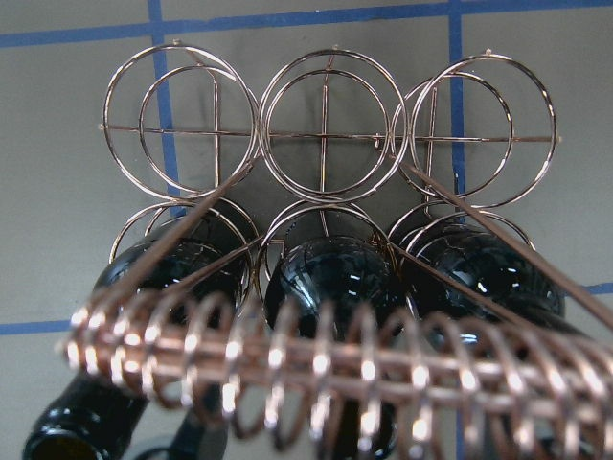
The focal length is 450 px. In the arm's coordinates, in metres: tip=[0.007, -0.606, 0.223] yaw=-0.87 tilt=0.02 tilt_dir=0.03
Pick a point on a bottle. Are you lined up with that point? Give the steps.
Bottle: at (90, 422)
Spot straight below the gripper: (341, 390)
Error right in the picture ≈ -0.074 m
Error up in the picture ≈ 0.006 m, after correcting for the viewing angle (in raw pixels, the point is below the landing spot)
Picture right, in the arm's axes = (cos(yaw), sin(yaw)) = (cos(-0.87), sin(-0.87)) = (0.645, -0.764)
Picture up, in the arm's axes = (-sin(yaw), cos(yaw)) = (0.764, 0.645)
Move = error right × picture right + error up × picture up = -0.074 × (0.645, -0.764) + 0.006 × (0.764, 0.645) = (-0.043, 0.060) m
New position = tip + move = (0.007, -0.606) + (-0.043, 0.060) = (-0.036, -0.546) m
Distance to move = √((-0.043)² + 0.060²) = 0.074 m
Lined up (within 0.02 m)? 0.074 ≥ 0.02, so no
